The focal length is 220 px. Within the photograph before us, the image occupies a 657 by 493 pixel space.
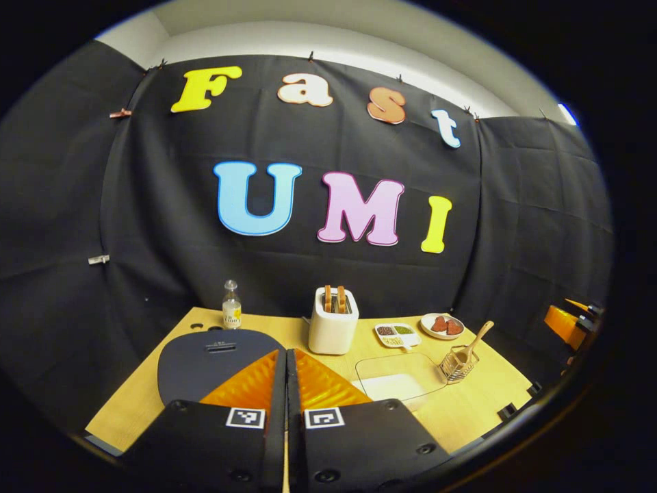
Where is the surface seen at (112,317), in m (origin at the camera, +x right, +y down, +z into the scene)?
(-0.866, 0.339, 0.518)

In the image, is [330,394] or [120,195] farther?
[120,195]

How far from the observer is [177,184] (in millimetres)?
663

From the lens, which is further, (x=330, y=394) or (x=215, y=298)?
(x=215, y=298)

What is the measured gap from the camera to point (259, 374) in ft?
0.331

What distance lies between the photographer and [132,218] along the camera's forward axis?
0.604 metres

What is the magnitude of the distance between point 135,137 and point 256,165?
592 mm

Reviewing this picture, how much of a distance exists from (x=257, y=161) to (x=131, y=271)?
0.719 meters

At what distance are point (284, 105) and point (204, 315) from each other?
3.311 ft

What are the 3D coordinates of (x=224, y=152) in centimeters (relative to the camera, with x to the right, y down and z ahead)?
(-37.9, -41.9, 70.0)

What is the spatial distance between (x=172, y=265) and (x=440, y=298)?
1.239m

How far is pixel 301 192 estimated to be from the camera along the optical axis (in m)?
0.786

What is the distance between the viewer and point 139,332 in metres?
0.614

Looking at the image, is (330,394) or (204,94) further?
(204,94)

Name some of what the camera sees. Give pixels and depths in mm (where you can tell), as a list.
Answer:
- dark rice cooker (217, 363)
- holder (458, 363)
- plate (442, 326): 762 mm
- small bottle (231, 307): 608 mm
- white toaster (333, 321): 559 mm
- divided dish (398, 333): 730 mm

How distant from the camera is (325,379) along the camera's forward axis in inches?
3.94

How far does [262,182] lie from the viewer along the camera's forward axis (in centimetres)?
74.9

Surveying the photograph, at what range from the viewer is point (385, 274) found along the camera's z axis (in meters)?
0.903
